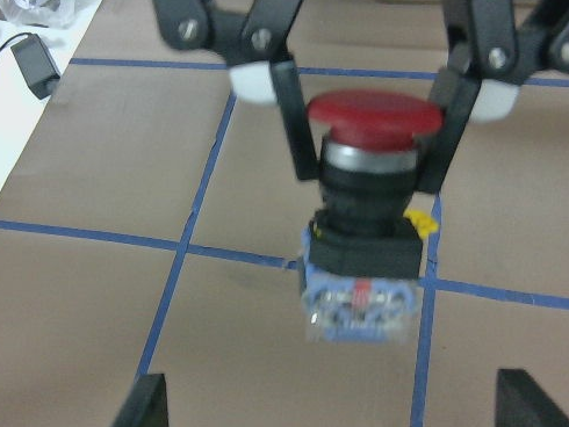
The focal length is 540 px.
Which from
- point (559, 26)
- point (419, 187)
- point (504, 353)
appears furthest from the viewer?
point (504, 353)

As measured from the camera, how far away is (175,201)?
56.2cm

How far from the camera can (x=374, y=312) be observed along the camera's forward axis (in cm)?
24.6

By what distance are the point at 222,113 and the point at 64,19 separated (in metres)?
0.344

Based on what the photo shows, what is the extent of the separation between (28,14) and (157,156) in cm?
39.0

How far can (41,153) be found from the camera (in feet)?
2.053

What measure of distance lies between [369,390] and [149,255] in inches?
9.69

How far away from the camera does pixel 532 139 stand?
0.524 meters

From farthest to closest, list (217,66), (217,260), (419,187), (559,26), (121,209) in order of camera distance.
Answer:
(217,66)
(121,209)
(217,260)
(419,187)
(559,26)

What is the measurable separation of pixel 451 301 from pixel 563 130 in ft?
0.692

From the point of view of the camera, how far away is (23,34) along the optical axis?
79.0 cm

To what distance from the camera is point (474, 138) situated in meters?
0.536

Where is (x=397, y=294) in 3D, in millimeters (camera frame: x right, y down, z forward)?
(50, 36, 240)

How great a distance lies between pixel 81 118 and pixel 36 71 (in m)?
0.154

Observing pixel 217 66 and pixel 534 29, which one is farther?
pixel 217 66

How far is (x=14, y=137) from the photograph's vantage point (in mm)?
684

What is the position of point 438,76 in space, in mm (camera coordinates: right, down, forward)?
(60, -54, 209)

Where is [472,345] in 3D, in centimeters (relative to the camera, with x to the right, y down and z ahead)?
(15.4, 10.8, 44.8)

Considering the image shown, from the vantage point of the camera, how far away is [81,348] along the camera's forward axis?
50.5cm

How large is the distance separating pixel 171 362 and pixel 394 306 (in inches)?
11.73

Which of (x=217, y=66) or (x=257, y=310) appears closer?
(x=257, y=310)

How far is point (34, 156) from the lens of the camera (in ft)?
2.052
